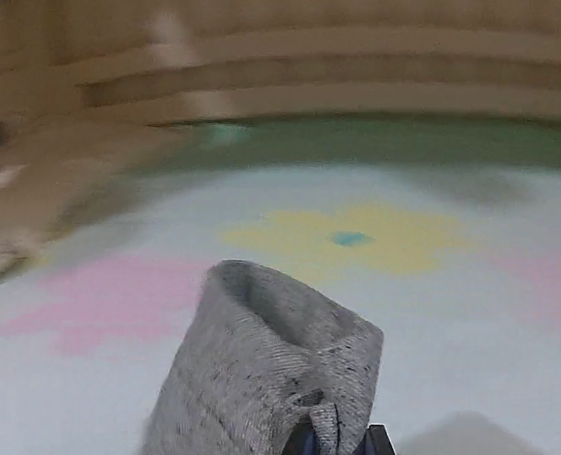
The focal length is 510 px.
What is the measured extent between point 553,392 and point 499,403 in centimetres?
5.5

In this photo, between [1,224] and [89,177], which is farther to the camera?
[89,177]

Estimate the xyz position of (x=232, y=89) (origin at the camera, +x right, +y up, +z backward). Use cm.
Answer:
(-12.7, 35.8, -128.0)

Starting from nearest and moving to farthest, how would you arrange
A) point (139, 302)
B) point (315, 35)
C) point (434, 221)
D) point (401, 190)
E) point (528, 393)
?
point (528, 393)
point (139, 302)
point (434, 221)
point (401, 190)
point (315, 35)

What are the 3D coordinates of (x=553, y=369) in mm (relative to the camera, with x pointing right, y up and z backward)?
(249, -123, -402)

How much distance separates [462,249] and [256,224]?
311 mm

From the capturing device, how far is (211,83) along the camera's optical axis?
130.6 cm

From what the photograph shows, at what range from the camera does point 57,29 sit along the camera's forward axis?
1.317m

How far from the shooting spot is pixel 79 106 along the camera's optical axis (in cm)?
135.2

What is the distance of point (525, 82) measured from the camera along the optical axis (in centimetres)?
111.5

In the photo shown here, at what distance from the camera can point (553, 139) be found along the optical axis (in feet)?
3.513

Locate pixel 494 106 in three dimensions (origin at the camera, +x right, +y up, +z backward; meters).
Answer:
(0.507, 0.316, -1.147)

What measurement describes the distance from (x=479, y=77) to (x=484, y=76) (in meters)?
0.011

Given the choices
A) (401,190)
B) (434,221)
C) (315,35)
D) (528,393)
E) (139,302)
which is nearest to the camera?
(528,393)

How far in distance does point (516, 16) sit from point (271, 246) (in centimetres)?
88.6

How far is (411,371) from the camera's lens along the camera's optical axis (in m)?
0.430

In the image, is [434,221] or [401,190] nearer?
[434,221]

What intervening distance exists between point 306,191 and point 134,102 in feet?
2.256

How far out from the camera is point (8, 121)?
1.151 metres

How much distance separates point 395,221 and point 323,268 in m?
0.179

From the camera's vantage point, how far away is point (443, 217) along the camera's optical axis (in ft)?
2.458

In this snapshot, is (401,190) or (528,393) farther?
(401,190)

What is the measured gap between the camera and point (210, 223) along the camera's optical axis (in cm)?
80.7
